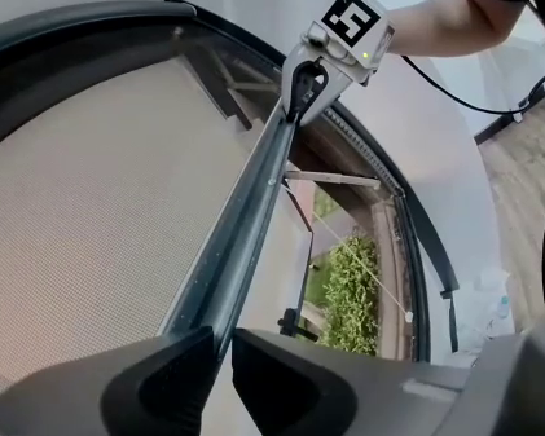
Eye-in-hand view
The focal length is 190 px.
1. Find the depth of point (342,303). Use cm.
390.8 centimetres
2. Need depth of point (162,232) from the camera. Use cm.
29.1 centimetres
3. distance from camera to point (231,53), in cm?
42.0 centimetres
